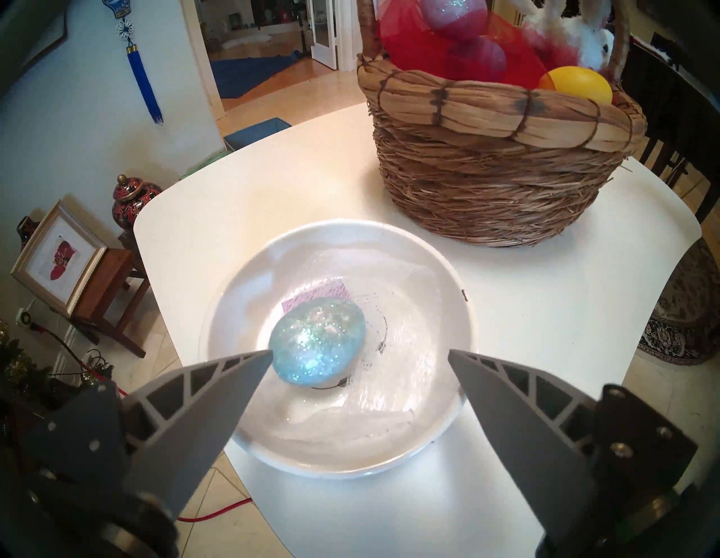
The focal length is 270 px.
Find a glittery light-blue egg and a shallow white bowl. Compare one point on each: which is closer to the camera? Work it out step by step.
Glittery light-blue egg: at (317, 344), depth ≈ 12.5 cm
Shallow white bowl: at (413, 307), depth ≈ 17.4 cm
Comparison: 12.5 < 17.4
Closer to the camera: glittery light-blue egg
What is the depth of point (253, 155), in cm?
32.7
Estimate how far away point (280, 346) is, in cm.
12.7
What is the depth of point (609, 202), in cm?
26.5
